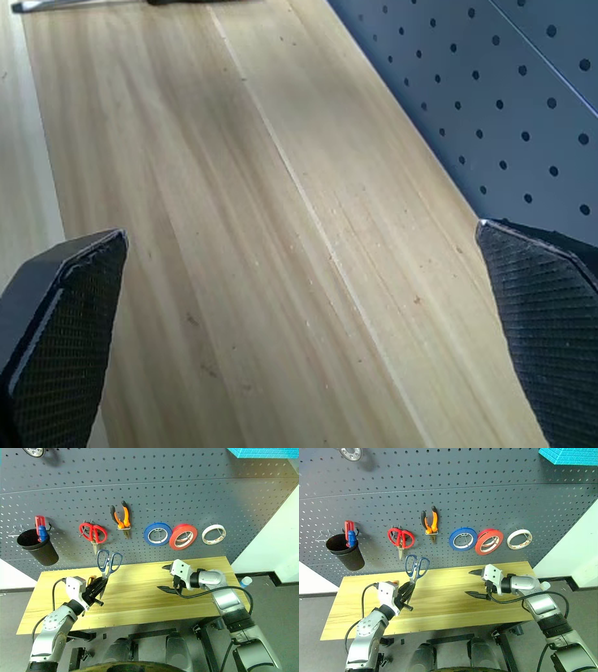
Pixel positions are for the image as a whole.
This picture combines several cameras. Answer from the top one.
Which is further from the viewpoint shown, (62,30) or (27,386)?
(62,30)

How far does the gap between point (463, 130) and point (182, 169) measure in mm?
179

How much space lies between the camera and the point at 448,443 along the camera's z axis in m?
0.244

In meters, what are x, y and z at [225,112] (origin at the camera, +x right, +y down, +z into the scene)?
(-0.048, -0.073, 0.332)

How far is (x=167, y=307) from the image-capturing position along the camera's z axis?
251 mm

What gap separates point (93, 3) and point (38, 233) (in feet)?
0.691

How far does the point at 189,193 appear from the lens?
0.291 m

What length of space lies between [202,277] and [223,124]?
11.2cm

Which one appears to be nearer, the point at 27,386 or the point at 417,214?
the point at 27,386

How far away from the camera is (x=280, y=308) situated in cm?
26.2

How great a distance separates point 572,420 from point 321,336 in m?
0.184

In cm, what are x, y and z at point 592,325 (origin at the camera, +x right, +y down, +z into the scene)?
(4.0, 1.4, 7.4)

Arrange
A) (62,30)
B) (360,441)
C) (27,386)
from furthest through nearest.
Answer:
(62,30) → (360,441) → (27,386)

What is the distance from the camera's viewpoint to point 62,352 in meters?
0.068

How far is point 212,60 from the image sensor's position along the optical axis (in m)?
0.360

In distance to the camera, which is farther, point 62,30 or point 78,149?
point 62,30

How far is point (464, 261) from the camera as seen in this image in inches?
11.98

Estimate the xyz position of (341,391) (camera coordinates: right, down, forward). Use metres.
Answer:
(0.020, 0.079, 0.246)

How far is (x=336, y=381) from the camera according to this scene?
0.248m

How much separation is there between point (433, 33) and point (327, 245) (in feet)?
0.518

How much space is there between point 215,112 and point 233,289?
5.05 inches

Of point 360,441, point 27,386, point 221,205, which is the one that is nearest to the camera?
point 27,386

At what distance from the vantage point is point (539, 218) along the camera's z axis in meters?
0.296
